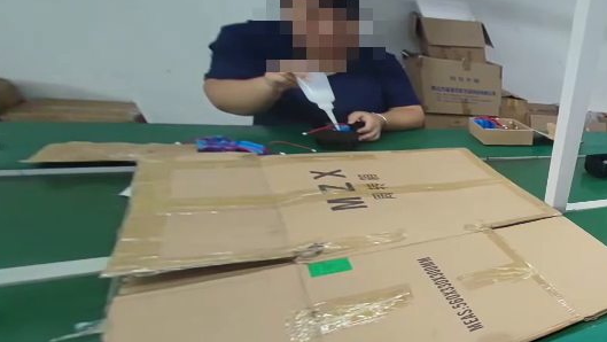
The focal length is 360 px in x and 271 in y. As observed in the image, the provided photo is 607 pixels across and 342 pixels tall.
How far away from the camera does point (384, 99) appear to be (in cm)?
154.1

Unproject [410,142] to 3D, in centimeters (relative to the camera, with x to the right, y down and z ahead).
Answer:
(23.7, -14.9, 137.9)

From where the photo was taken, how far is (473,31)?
282.5 cm

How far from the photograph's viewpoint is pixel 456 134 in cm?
143.1

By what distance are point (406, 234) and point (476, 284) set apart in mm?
212

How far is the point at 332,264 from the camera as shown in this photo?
698mm

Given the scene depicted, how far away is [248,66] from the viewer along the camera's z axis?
1471 millimetres

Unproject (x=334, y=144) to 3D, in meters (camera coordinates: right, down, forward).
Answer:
(0.041, -0.109, 1.305)

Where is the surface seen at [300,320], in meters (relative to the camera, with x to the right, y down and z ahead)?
(-0.034, 0.246, 0.586)

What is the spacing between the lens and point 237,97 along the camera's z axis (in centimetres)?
142.1

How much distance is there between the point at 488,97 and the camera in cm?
307.2

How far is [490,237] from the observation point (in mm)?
699

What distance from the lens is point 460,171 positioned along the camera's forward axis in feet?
3.338
